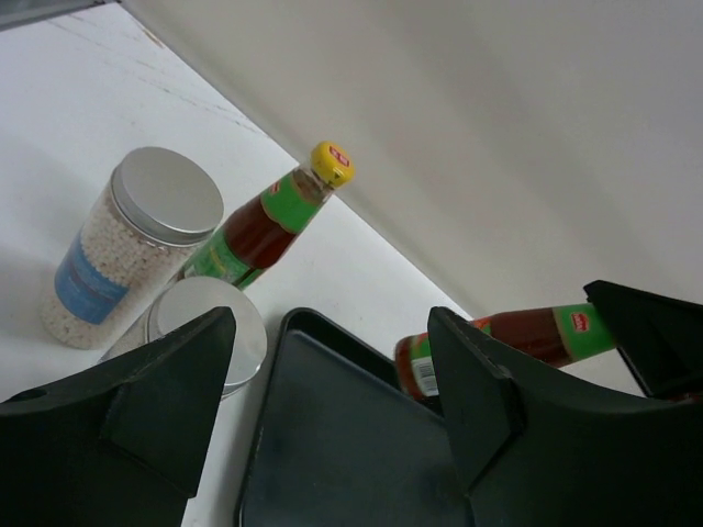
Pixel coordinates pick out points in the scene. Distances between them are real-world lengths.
distance from the point at (375,433) to the point at (506,485) is roughly 15.6 inches
The z-distance from the camera to the point at (365,191) is 27.1 inches.
From the point at (365,191) to the point at (56,26) it is 17.1 inches.
